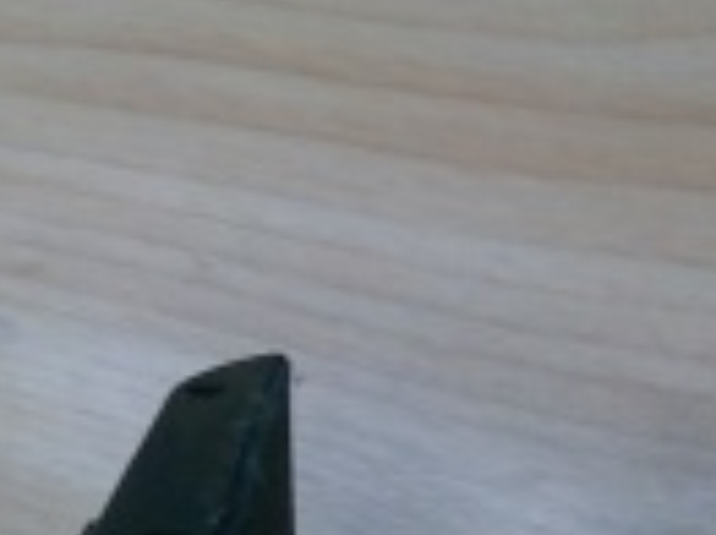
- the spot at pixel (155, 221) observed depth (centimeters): 14.2
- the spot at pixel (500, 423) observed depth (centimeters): 12.3
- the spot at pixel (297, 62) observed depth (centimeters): 15.6
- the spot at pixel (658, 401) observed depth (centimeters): 12.3
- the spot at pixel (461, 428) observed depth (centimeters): 12.3
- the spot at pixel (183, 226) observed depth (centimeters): 14.1
